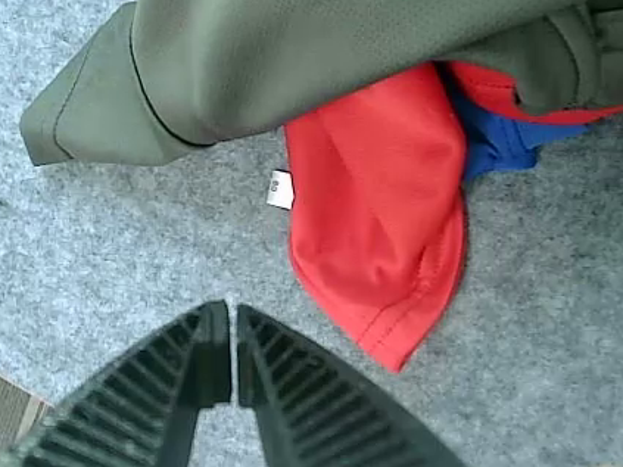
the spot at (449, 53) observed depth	154 millimeters.
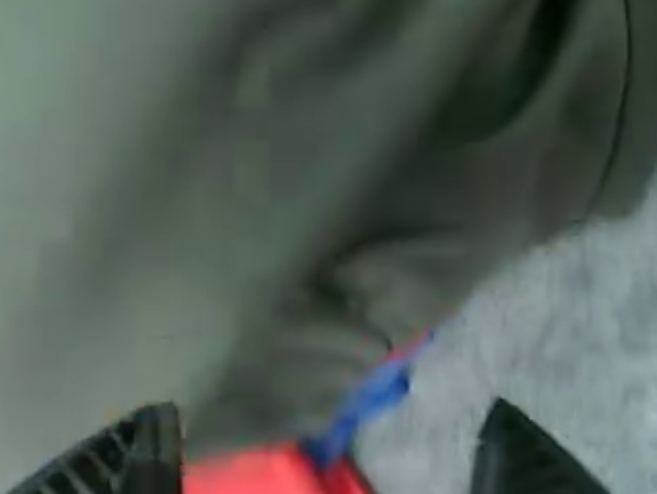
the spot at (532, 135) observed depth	166 millimeters.
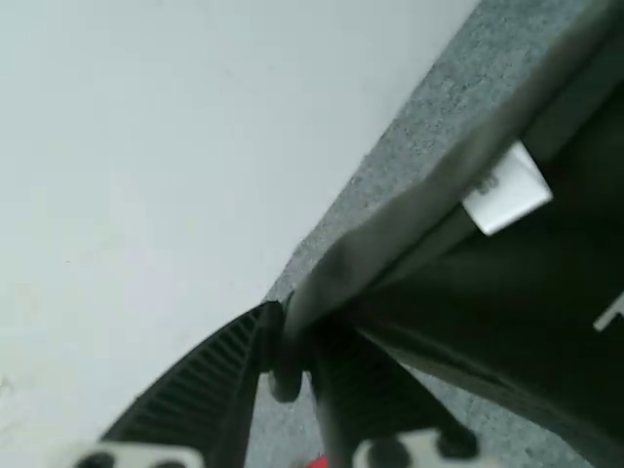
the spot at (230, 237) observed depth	408 millimeters.
